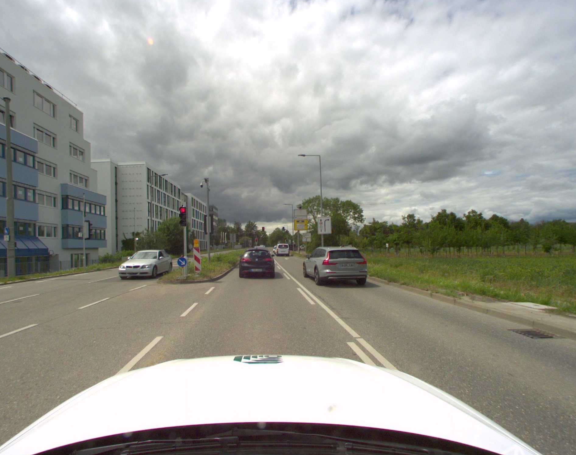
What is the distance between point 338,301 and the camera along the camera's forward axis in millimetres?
8013

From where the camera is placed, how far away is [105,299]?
26.8 ft

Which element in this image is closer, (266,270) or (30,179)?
(266,270)

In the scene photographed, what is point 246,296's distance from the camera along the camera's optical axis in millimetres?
8742

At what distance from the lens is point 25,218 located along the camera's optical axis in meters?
27.3

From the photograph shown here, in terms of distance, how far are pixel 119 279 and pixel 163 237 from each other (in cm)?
2214

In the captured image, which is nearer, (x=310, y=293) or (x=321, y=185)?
(x=310, y=293)

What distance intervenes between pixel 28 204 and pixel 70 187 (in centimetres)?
736

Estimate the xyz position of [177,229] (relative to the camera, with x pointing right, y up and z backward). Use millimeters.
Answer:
(-16299, -353, -41637)

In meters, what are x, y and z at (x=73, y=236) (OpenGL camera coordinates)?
(-27.73, -1.14, -34.86)

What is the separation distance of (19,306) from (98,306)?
2352 millimetres

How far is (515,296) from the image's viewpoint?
787cm

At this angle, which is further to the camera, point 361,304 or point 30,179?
point 30,179

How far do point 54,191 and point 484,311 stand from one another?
42.2 metres

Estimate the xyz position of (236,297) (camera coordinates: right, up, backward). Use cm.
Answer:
(-156, -205, -850)

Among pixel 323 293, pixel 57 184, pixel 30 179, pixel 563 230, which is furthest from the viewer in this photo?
pixel 563 230

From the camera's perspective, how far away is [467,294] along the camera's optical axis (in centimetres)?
799

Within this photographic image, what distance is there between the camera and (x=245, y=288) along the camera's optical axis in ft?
33.6

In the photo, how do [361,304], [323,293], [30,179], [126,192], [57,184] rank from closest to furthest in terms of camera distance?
[361,304] < [323,293] < [30,179] < [57,184] < [126,192]

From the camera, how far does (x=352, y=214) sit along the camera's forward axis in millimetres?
64373

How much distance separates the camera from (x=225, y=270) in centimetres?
1596

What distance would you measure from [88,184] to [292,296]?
43586mm

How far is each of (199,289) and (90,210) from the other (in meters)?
38.3
